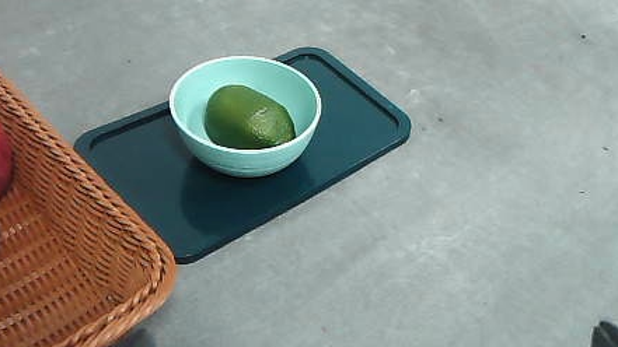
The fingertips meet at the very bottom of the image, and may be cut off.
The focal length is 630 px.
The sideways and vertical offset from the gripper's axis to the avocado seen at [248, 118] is 105 mm to the left and 55 mm down.
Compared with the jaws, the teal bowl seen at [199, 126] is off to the left.
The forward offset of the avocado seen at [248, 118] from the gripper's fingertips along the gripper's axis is 402 mm.
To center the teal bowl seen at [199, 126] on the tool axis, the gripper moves 150 mm to the left and 66 mm down.
